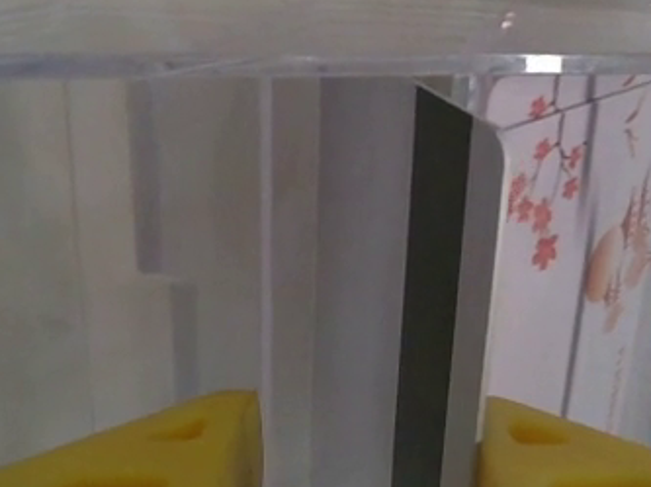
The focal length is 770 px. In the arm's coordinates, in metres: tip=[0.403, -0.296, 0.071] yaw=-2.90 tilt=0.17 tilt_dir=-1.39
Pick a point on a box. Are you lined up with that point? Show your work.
Box: at (329, 28)
Going straight down, the gripper lands at: (357, 255)
Offset right in the picture ~ -0.006 m
Offset up in the picture ~ 0.044 m
Picture right, in the arm's axes = (cos(yaw), sin(yaw)) = (cos(-2.90), sin(-2.90)) = (-0.971, -0.239)
Picture up, in the arm's axes = (-sin(yaw), cos(yaw)) = (0.239, -0.971)
Move = offset right * picture right + offset up * picture up = -0.006 * (-0.971, -0.239) + 0.044 * (0.239, -0.971) = (0.016, -0.041) m
Goal = tip + move = (0.403, -0.296) + (0.016, -0.041) = (0.419, -0.337) m
Length of the move = sqrt(0.016**2 + (-0.041)**2) = 0.044 m
Lined up (within 0.02 m)? 0.044 >= 0.02, so no
